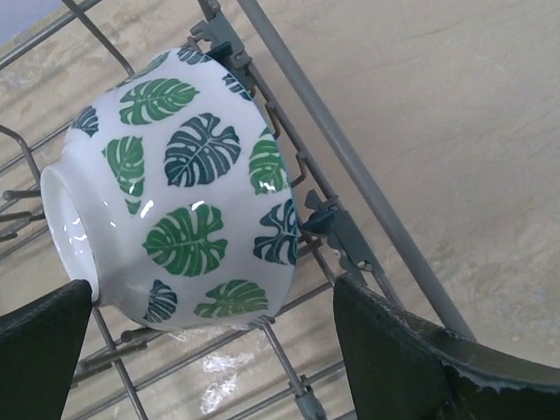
1. Hey, is the green-leaf white bowl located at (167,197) within 1.1 in of your fingertips right now?
Options: No | Yes
No
